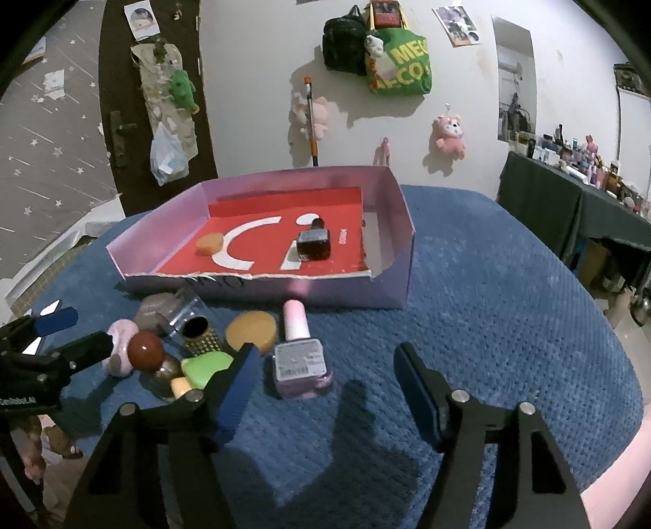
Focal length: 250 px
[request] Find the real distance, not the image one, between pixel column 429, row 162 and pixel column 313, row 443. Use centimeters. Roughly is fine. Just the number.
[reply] 148
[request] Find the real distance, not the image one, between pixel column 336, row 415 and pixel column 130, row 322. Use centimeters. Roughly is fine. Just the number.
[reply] 18
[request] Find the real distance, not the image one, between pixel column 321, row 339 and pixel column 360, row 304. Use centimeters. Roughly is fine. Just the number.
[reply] 4
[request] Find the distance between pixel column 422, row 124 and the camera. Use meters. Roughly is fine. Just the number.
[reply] 1.09
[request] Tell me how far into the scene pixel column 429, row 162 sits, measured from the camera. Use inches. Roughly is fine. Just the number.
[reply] 48
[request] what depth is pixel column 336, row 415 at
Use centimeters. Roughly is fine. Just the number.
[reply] 13
